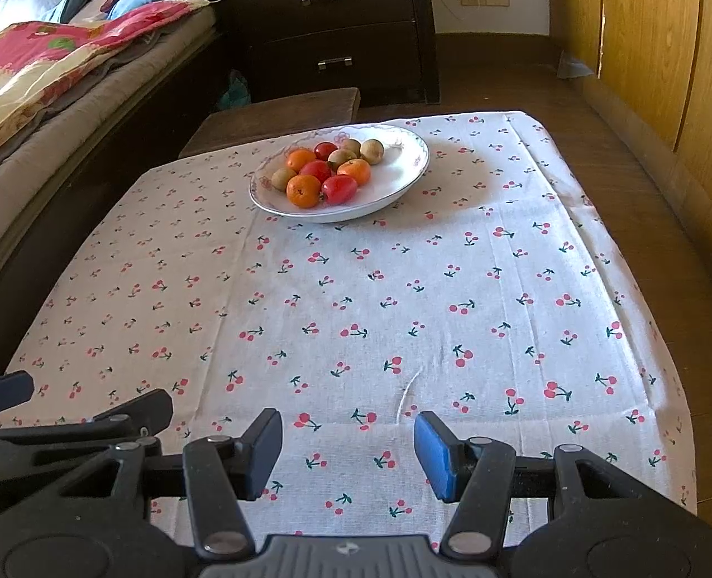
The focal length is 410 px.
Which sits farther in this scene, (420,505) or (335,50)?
(335,50)

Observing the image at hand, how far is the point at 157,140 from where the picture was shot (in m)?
0.705

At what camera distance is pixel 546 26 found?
3.870 ft

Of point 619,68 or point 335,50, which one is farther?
point 335,50

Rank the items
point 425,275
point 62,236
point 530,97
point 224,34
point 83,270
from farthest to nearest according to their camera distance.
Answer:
point 530,97
point 224,34
point 62,236
point 83,270
point 425,275

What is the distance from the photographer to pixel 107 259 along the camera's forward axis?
42.9 centimetres

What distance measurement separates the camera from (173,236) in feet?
1.425

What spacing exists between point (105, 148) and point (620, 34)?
1.128 metres

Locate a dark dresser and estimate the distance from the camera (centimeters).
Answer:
[344, 25], 95.0 centimeters

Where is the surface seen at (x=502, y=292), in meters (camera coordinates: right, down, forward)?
(0.111, 0.001, 0.303)

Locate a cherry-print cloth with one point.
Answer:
(398, 298)

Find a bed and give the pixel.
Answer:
(8, 119)

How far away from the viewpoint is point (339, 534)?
0.204 meters

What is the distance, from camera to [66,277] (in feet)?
1.379

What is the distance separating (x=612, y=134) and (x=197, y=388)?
114.6cm

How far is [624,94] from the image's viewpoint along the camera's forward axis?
80.0 centimetres

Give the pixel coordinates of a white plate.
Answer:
(402, 173)

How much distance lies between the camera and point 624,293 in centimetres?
27.6

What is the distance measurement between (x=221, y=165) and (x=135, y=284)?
0.756 feet

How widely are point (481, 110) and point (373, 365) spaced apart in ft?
3.342

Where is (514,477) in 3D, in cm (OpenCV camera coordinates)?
(3.7, 4.2, 8.4)
